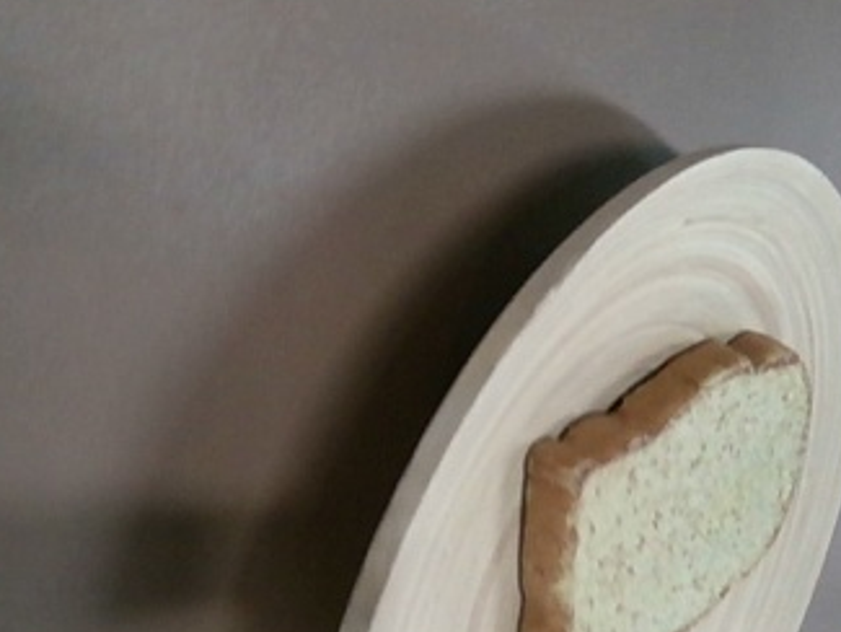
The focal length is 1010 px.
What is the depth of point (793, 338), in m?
0.376
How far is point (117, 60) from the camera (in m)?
0.180
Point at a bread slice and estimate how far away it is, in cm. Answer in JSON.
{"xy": [658, 501], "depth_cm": 32.8}
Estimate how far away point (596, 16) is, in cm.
28.0
